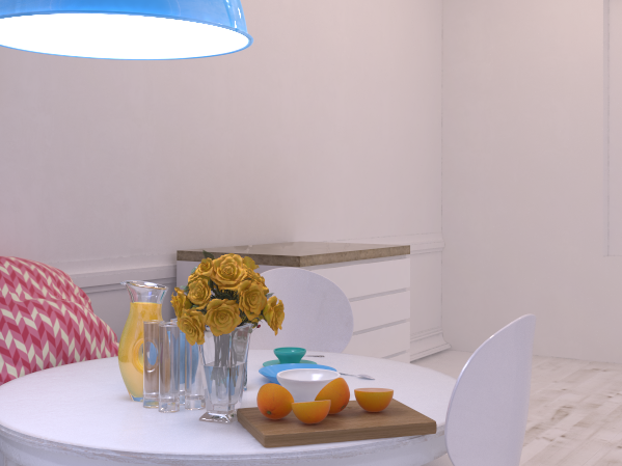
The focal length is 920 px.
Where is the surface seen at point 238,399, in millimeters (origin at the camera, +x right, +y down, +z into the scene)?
(-150, 342, 1923)

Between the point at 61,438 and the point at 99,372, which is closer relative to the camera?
the point at 61,438

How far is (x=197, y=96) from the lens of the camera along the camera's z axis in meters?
4.29

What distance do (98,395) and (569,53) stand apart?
4.87 meters

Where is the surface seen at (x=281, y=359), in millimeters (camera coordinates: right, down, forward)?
(-77, 335, 2464)

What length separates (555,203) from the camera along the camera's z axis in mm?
6250

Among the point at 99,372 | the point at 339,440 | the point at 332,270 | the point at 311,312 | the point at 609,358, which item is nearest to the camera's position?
the point at 339,440

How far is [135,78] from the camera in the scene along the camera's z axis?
393 cm

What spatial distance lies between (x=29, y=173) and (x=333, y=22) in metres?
2.43

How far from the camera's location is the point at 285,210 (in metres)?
4.94

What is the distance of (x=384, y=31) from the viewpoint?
5.87m

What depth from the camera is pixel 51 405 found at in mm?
2039

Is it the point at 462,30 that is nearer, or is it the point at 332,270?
the point at 332,270

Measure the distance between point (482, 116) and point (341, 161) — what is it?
1.54 metres

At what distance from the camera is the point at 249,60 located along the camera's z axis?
4.63 metres

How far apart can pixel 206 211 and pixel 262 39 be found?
3.25 ft

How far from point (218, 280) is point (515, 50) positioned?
499 centimetres

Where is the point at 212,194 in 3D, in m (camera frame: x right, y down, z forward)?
(-0.47, -0.18, 4.40)

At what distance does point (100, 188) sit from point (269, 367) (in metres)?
1.67

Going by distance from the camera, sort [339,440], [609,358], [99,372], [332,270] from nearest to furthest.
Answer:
[339,440] → [99,372] → [332,270] → [609,358]

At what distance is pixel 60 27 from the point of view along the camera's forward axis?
208cm

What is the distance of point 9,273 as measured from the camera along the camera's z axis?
120 inches
